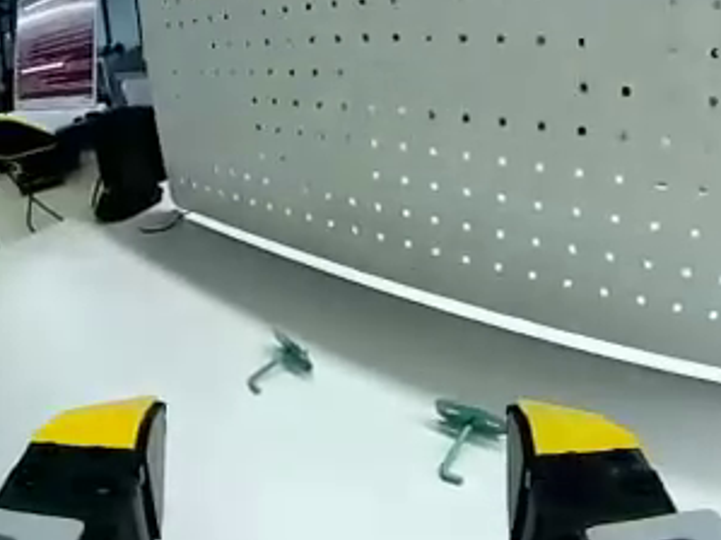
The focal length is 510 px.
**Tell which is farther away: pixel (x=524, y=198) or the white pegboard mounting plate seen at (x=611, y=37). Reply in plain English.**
That would be pixel (x=524, y=198).

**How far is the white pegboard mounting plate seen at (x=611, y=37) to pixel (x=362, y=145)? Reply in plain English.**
My estimate is 200mm.

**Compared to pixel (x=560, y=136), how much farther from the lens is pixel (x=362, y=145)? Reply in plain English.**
Pixel (x=362, y=145) is 96mm farther back.

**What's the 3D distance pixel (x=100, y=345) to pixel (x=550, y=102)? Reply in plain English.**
That's roughly 375mm.

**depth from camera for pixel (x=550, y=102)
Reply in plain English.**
The depth is 273mm.

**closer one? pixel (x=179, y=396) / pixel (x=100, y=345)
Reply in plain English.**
Pixel (x=179, y=396) is the nearer one.

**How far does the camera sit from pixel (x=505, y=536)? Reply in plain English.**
Pixel (x=505, y=536) sits about 221mm away.

